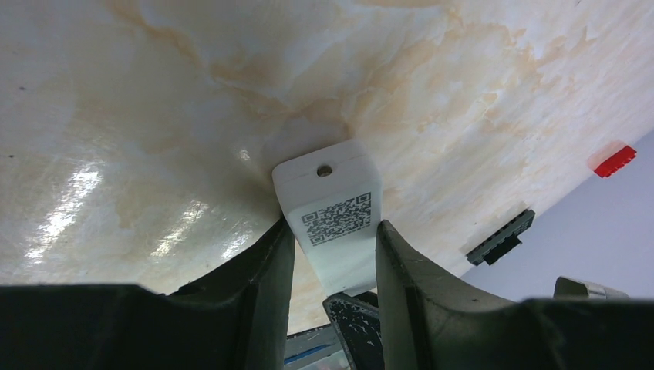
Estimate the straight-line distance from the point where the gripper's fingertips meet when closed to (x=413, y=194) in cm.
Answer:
8.0

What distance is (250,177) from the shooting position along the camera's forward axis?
0.373ft

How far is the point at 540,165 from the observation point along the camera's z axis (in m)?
0.343

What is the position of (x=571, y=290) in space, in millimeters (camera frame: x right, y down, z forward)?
(161, 71, 222)

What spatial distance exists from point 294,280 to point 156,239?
0.115 m

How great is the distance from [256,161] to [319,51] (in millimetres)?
41

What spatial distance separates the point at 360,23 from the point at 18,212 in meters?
0.097

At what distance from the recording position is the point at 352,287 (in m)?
0.206

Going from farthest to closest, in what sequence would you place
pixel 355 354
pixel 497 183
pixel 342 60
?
pixel 497 183
pixel 355 354
pixel 342 60

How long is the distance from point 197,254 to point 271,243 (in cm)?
4.2

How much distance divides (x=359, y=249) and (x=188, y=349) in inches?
4.45

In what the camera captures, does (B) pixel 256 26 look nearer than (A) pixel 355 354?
Yes

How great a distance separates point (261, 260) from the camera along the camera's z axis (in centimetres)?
9.6

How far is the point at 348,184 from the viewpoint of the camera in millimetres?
109

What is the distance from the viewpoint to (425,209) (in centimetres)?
24.6

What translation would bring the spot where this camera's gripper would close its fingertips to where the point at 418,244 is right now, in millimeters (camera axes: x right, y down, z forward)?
(81, 37, 166)

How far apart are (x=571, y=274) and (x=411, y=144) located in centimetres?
76.6

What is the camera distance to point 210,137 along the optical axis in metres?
0.092

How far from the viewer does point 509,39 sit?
0.135 metres

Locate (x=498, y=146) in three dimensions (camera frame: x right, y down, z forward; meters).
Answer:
(0.114, -0.027, 0.228)

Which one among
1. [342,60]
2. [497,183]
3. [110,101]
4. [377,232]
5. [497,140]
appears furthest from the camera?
[497,183]

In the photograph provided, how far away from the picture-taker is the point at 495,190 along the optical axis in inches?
12.58

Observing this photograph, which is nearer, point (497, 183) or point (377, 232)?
point (377, 232)

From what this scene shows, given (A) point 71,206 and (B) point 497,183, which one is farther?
(B) point 497,183

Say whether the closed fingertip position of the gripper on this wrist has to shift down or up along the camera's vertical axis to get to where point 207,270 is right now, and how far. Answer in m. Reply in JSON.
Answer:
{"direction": "down", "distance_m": 0.018}

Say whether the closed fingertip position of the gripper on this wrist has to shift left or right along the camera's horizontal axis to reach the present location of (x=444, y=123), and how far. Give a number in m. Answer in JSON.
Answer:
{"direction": "right", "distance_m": 0.054}

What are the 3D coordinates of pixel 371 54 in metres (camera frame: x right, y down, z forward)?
(0.012, -0.040, 0.101)
